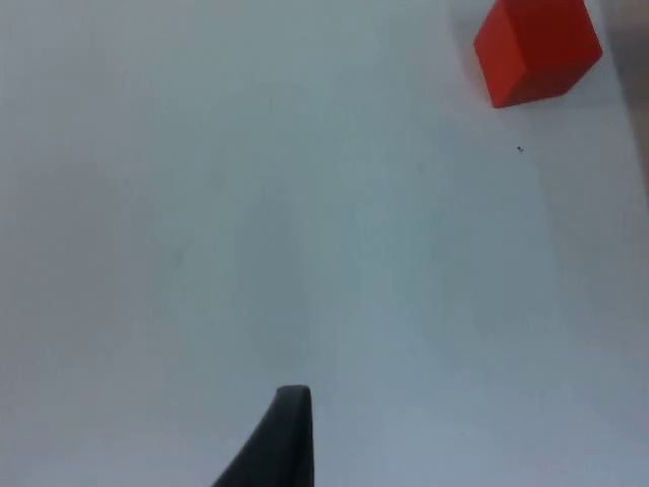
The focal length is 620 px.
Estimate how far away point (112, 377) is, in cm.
33.0
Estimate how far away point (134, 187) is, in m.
0.355
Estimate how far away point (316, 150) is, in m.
0.369
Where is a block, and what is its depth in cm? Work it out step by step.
Pixel: (537, 46)
Edges: (479, 58), (596, 34)
Apparent size = √((596 - 479)² + (58 - 34)²) = 119 px
Actual size ≈ 6.6 cm
Depth = focal length × actual size / apparent size = 620 × 6.6 / 119 = 34.4 cm
